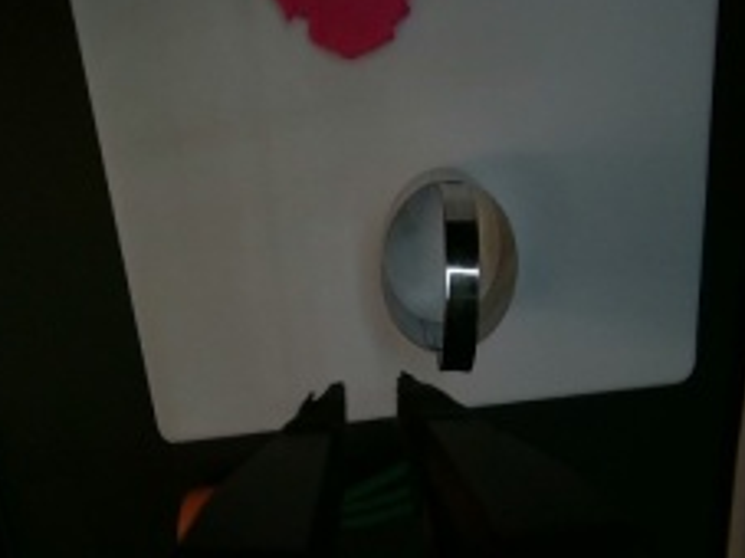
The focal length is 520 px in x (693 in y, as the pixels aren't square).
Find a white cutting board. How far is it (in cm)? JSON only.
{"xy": [254, 172], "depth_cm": 24.3}
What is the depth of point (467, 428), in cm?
10.7
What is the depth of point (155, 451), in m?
0.278
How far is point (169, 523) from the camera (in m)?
0.288
